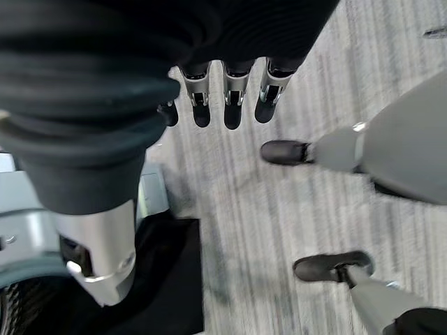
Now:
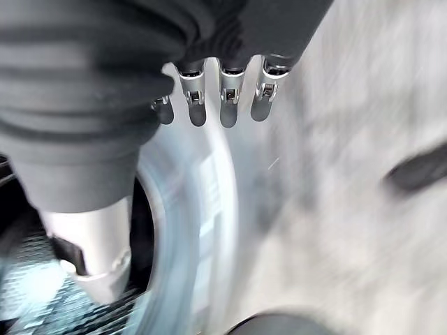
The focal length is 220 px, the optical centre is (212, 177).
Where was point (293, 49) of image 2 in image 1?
on the gripper
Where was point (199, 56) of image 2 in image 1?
on the gripper
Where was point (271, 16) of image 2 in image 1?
on the gripper
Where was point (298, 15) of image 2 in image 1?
on the gripper
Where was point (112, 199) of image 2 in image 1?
on the gripper
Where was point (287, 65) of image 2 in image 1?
on the gripper
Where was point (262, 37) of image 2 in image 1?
on the gripper
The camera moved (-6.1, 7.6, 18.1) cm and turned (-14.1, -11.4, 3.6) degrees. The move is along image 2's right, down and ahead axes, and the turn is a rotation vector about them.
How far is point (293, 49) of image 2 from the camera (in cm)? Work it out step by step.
Match in image 1: it moves with the camera, so can't triangulate
Depth by eye: about 7.5 cm
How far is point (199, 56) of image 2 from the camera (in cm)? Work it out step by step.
Match in image 1: it moves with the camera, so can't triangulate
Depth by eye: about 7.5 cm
